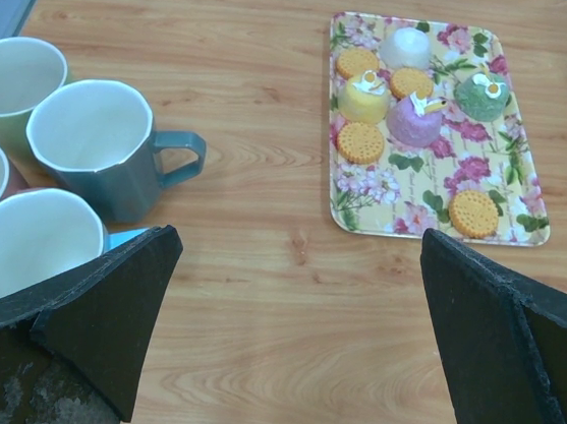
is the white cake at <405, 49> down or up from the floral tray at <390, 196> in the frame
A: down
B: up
B
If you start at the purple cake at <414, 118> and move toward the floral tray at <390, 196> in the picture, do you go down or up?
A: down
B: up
A
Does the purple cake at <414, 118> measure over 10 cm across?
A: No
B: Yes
A
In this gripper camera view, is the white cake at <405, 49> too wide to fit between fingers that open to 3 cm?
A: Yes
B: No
A
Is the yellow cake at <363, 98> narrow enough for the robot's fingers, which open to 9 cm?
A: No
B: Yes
B
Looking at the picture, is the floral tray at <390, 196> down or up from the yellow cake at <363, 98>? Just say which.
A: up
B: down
B
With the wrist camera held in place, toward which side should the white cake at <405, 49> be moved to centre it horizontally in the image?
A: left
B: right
A
